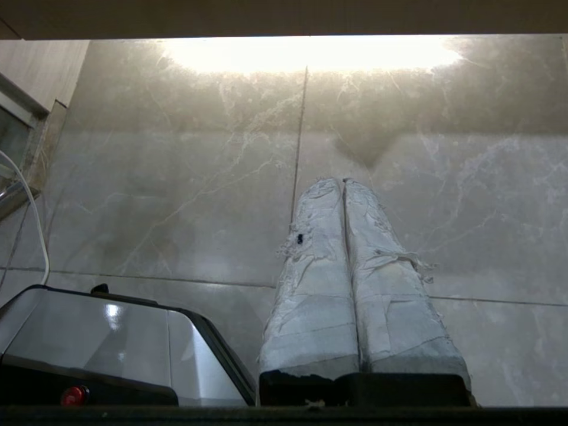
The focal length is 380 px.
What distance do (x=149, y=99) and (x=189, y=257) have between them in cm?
37.0

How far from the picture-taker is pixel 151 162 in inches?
31.17

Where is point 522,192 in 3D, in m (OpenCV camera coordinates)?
(0.426, -0.037, 0.654)

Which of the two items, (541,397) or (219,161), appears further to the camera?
(219,161)

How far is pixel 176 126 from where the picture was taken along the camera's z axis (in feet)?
2.652

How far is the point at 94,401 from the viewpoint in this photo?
17.34 inches

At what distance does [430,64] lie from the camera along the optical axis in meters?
0.773

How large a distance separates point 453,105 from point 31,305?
75.9cm

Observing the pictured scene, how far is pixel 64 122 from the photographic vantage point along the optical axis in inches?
34.07

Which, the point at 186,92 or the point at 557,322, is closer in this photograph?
the point at 557,322

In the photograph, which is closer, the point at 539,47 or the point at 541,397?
the point at 541,397

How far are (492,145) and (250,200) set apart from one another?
1.529 ft

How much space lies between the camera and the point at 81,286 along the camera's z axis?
732mm

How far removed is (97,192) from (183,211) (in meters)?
0.193

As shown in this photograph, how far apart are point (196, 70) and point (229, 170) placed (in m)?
0.261

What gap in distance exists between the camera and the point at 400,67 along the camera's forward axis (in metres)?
0.776

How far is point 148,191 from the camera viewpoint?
0.771 m

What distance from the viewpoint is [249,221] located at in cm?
71.1

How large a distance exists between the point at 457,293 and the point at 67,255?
715mm

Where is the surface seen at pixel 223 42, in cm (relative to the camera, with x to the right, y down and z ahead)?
(-13.2, -38.1, 86.3)

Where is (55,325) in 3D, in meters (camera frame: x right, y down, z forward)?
(-0.269, 0.134, 0.470)
